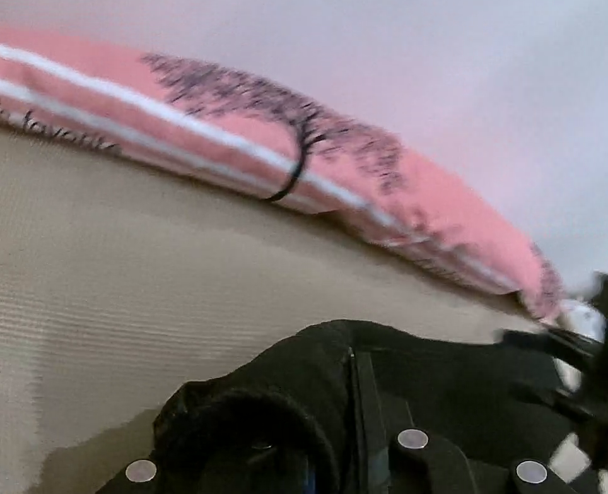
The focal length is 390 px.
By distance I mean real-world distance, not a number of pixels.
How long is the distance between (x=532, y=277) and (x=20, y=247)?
0.596 meters

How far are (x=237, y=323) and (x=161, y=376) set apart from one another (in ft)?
0.211

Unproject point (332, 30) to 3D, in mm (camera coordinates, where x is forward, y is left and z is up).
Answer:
(374, -27, 236)

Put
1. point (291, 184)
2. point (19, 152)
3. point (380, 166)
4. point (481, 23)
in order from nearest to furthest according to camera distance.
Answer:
point (19, 152)
point (291, 184)
point (380, 166)
point (481, 23)

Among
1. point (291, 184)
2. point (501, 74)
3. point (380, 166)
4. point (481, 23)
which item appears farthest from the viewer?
point (501, 74)

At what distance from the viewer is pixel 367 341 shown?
16.0 cm

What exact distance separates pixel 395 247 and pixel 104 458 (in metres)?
0.312

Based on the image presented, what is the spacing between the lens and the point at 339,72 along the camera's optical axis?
41.7cm

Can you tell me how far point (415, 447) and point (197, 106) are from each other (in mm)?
235

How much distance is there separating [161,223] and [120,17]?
0.827ft

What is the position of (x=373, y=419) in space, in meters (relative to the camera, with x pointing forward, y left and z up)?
(0.081, -0.015, -0.039)

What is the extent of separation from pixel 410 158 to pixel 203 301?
9.79 inches

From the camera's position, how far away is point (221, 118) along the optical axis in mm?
245

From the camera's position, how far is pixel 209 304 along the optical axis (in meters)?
0.235

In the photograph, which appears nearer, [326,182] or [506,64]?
[326,182]

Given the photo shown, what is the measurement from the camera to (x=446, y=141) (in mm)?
518

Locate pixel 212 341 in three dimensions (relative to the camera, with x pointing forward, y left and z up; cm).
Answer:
(22.3, 5.5, -5.6)

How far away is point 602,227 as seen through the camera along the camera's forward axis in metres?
0.773

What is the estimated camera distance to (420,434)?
0.243 ft

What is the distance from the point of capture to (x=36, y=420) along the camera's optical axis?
0.136 m

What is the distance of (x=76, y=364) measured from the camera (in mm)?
164

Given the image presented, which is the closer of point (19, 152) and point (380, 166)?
point (19, 152)

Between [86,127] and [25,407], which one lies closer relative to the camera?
[25,407]
